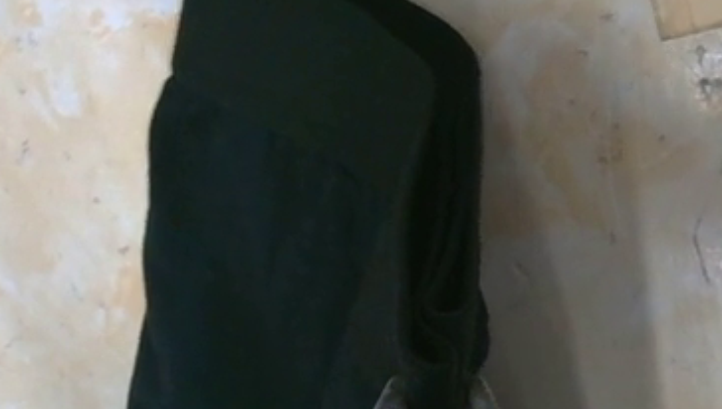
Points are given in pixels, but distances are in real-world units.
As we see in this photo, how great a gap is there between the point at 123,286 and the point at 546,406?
0.153 meters

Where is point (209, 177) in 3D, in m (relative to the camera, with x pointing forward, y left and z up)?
(0.259, 0.043, 0.007)

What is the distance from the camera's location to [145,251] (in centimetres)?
27.9

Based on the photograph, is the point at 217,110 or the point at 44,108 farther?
the point at 44,108

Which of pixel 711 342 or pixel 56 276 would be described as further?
pixel 56 276

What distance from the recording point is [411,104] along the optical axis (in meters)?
0.206

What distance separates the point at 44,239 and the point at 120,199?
4.4 centimetres

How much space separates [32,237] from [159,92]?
0.292 feet

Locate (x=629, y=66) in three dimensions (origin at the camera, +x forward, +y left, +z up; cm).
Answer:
(19.1, -6.1, 3.1)

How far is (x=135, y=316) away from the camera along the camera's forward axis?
30.4cm

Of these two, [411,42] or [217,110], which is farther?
[217,110]

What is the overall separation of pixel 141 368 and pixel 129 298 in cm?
2.4

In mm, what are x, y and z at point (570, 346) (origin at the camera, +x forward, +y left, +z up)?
(218, -55, -37)

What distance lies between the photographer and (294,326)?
0.260m

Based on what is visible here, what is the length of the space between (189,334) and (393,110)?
11.3cm

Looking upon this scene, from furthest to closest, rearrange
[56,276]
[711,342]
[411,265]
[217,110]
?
[56,276] > [217,110] > [711,342] > [411,265]

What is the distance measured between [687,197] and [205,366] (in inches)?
6.41

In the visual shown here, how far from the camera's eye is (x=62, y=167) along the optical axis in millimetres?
301

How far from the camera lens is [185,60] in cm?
24.3

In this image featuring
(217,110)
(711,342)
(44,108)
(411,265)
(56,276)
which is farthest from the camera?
(56,276)

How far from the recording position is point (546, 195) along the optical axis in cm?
21.0

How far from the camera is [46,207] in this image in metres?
0.311

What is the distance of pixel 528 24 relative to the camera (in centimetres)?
20.2
